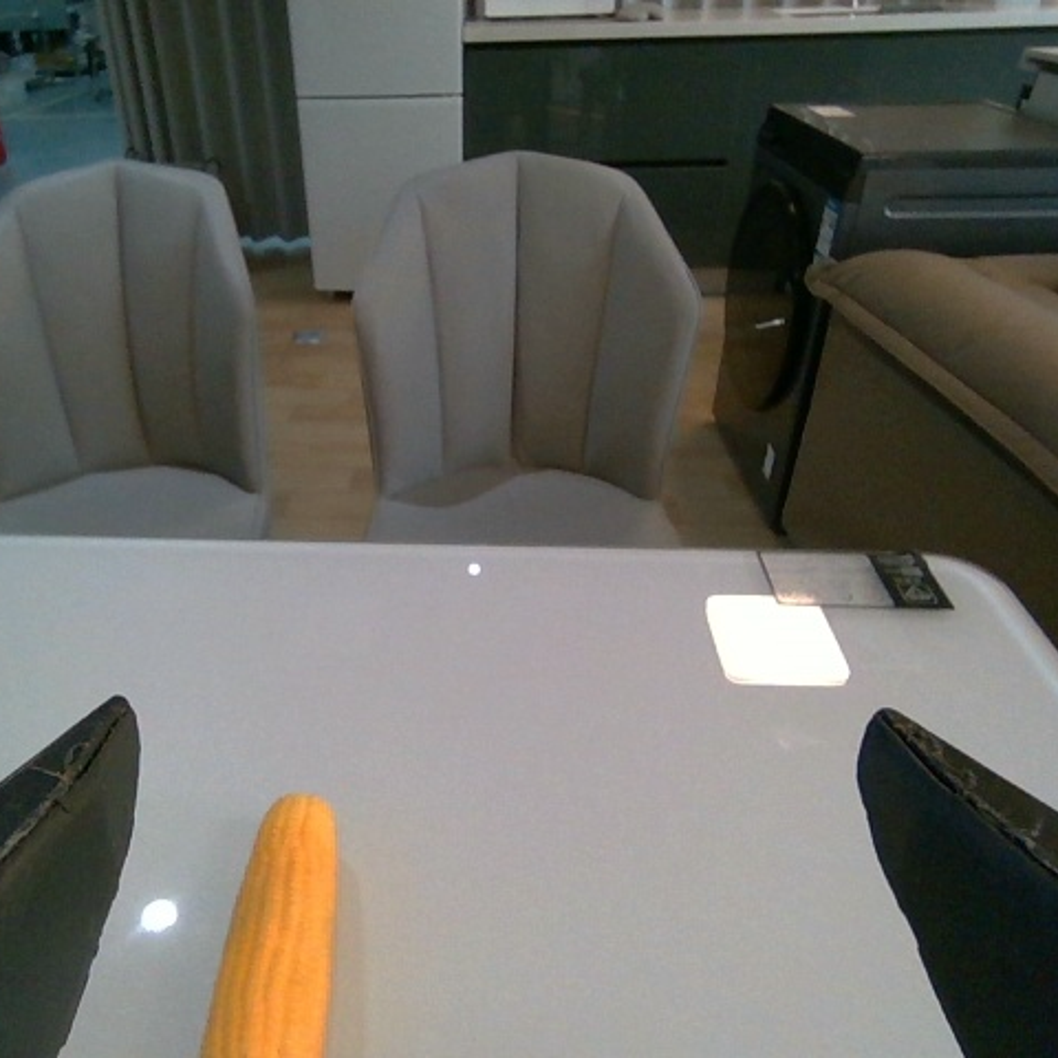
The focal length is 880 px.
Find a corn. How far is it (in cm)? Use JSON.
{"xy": [276, 937], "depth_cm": 38.3}
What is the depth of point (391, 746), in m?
0.558
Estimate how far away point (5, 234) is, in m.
1.167
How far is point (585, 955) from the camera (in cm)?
43.5
